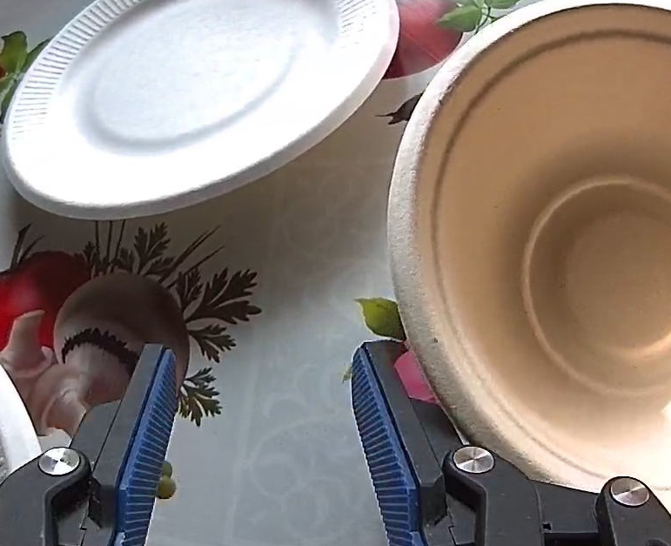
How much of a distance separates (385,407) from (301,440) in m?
0.05

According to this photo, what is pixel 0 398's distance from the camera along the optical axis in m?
0.14

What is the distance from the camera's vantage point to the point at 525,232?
5.69 inches

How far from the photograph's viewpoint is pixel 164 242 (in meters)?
0.18

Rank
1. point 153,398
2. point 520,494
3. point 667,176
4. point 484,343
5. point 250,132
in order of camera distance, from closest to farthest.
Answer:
point 520,494 < point 153,398 < point 484,343 < point 667,176 < point 250,132

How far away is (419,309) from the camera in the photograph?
4.22 inches

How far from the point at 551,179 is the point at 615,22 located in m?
0.05

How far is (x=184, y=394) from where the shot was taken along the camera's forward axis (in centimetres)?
15.3

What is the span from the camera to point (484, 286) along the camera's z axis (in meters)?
0.13

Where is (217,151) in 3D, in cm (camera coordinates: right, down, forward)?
(-4.1, -4.2, 17.8)

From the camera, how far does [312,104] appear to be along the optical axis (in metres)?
0.17

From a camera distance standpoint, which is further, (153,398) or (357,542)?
(357,542)

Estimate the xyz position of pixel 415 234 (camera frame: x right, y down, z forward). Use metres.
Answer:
(0.017, -0.008, 0.111)

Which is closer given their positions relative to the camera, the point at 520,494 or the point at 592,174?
the point at 520,494

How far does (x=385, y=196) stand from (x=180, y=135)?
0.08m

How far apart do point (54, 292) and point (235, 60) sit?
12.1 cm

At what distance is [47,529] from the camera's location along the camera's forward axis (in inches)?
2.37
